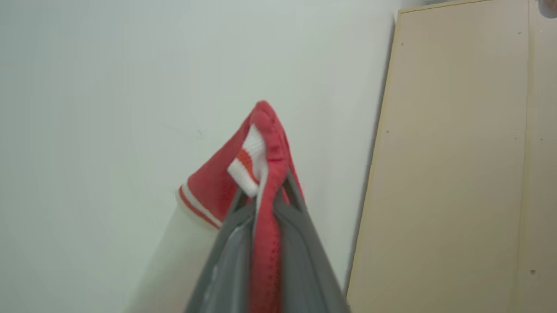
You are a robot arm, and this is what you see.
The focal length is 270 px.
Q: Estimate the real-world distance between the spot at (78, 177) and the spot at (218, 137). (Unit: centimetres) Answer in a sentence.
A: The direct distance between the spot at (78, 177) and the spot at (218, 137) works out to 25.4 cm.
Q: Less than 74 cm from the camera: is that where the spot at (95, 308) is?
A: yes
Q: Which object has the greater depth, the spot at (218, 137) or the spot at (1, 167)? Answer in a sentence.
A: Comparing the spot at (1, 167) and the spot at (218, 137), the more distant object is the spot at (218, 137).
